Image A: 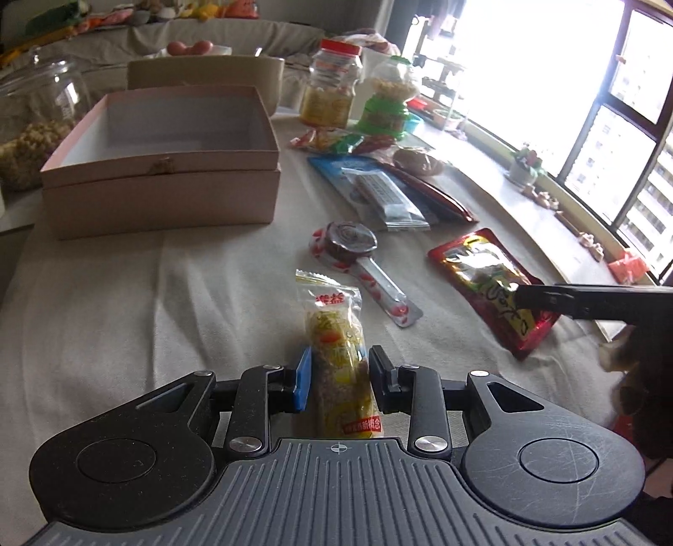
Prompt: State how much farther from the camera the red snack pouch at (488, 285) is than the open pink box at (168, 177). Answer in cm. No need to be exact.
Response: 6

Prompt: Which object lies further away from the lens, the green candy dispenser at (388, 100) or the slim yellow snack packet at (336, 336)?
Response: green candy dispenser

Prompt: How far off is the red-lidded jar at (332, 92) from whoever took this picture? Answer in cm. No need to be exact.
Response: 43

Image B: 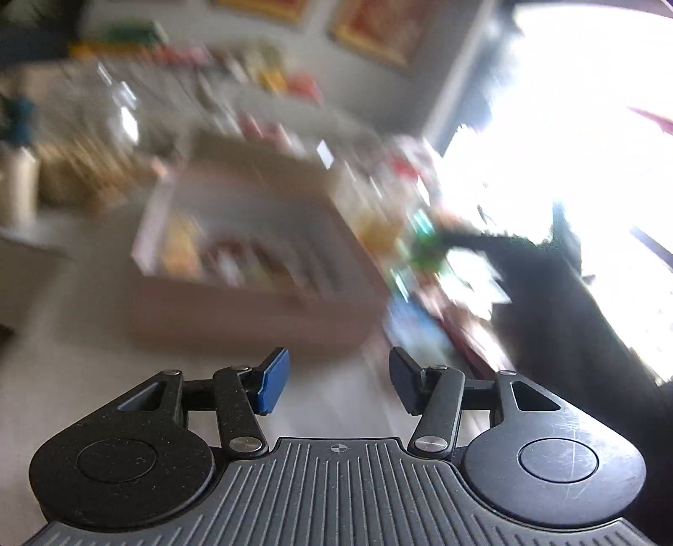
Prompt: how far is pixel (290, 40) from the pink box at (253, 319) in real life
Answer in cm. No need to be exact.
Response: 228

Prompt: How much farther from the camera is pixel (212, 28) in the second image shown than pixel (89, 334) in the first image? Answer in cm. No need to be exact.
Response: 137

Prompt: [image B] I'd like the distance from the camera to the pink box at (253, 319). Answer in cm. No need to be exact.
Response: 21

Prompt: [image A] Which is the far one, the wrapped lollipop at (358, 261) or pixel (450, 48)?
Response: pixel (450, 48)

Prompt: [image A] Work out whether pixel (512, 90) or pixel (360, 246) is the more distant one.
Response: pixel (512, 90)

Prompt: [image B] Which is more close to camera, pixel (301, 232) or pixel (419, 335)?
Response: pixel (419, 335)

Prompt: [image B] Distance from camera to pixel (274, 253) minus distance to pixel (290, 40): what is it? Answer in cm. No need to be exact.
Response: -137

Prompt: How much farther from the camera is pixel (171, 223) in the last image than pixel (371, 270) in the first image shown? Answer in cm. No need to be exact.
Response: 5

